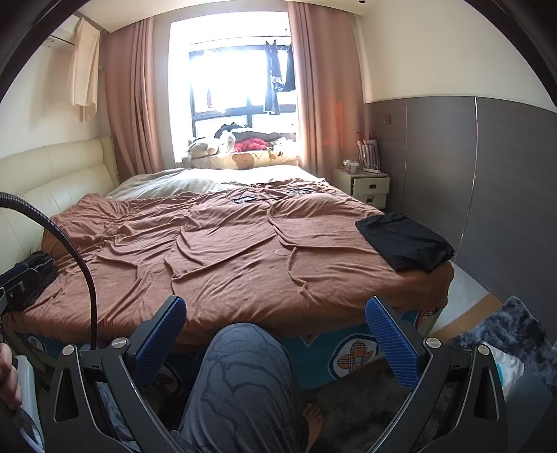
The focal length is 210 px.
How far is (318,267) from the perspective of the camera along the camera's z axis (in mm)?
511

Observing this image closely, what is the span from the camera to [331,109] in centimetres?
182.7

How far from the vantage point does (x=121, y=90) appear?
117.0 cm

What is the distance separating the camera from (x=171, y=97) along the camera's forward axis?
1.436m

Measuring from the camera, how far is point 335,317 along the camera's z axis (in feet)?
1.341

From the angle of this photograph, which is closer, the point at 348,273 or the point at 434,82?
the point at 348,273

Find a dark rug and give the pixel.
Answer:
[504,330]

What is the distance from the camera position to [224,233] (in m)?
0.719

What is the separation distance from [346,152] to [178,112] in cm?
169.5

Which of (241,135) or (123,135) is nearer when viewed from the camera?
(123,135)

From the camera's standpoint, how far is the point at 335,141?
1981 millimetres

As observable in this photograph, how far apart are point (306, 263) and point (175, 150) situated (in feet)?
5.613

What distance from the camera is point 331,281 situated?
459mm

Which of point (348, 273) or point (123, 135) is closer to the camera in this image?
point (348, 273)

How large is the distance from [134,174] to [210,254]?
1.552 meters

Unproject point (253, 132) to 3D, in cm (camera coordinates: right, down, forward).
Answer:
(-22.0, -108.9, 206.5)

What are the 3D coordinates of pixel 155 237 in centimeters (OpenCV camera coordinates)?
(-43.6, -0.5, 72.2)

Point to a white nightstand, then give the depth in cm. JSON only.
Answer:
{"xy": [371, 186], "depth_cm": 187.4}

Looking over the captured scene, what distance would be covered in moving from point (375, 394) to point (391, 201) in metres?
1.837
